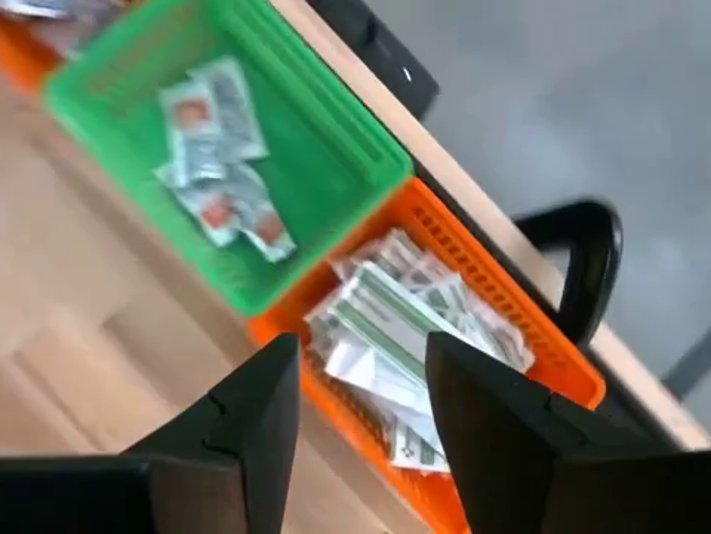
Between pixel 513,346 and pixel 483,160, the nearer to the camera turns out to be pixel 513,346.
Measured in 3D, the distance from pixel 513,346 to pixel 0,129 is 31.9 cm.
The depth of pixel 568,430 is 6.4 cm.
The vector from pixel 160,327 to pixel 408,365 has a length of 14.5 cm.
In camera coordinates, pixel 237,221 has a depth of 27.2 cm.
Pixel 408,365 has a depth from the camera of 24.1 cm.
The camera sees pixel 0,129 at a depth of 26.8 cm.
